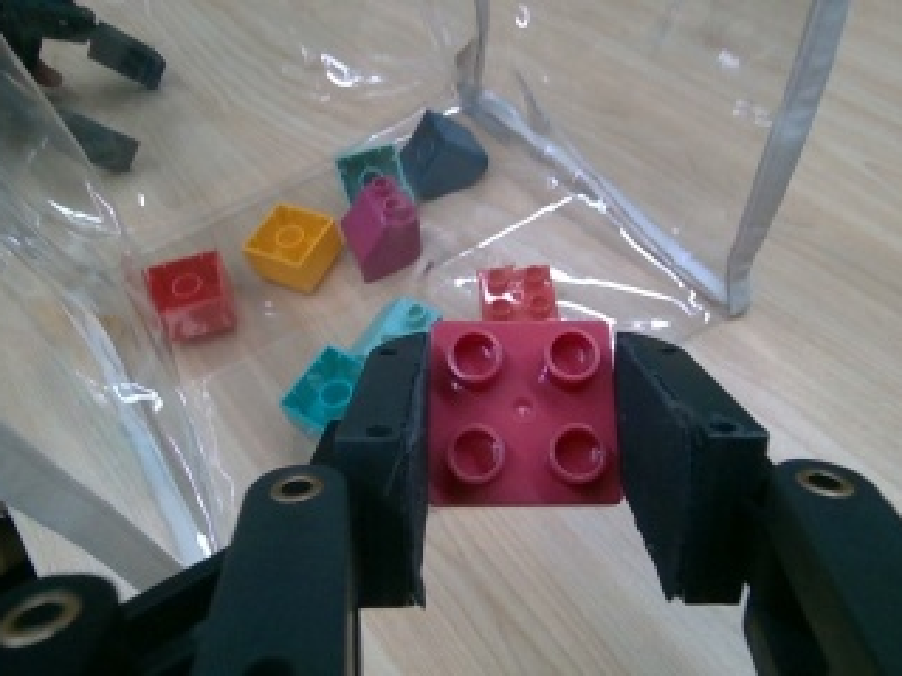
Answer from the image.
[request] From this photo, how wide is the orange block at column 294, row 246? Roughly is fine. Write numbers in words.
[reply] Four centimetres
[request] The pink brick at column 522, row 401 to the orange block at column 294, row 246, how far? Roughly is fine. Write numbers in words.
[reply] Twenty-one centimetres
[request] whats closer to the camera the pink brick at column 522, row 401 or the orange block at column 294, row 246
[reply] The pink brick
